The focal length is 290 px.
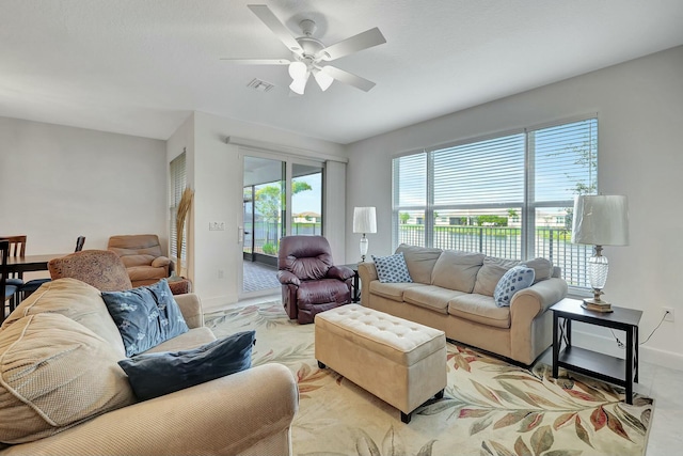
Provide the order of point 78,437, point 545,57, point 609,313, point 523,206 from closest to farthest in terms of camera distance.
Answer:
1. point 78,437
2. point 609,313
3. point 545,57
4. point 523,206

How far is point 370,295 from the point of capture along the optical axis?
3672mm

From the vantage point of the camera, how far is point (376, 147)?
516 cm

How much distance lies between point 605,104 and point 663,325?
2053 millimetres

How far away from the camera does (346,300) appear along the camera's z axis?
3.73 metres

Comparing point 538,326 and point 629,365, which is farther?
point 538,326

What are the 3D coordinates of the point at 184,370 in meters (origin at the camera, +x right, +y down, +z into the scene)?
(-0.55, 0.50, 1.03)

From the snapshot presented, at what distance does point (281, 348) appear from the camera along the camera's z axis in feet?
9.18

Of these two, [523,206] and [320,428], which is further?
[523,206]

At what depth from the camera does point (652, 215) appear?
2.58 meters

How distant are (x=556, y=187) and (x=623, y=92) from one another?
973mm

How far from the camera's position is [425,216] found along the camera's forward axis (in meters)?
4.41

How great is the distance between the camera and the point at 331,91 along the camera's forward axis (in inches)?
133

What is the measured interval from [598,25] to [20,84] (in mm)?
5538

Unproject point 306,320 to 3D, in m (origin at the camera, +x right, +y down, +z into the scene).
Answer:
(-0.40, 1.08, 3.43)

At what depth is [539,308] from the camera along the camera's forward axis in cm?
233

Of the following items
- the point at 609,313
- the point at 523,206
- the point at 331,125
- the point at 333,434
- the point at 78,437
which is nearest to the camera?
the point at 78,437

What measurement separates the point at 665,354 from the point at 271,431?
11.1 ft

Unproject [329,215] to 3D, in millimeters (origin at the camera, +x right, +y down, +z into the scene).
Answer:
(-230, -240, 5508)

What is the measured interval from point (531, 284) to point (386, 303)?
150 cm

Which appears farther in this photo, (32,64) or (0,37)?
(32,64)

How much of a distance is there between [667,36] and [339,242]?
15.2ft

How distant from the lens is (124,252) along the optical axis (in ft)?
15.9
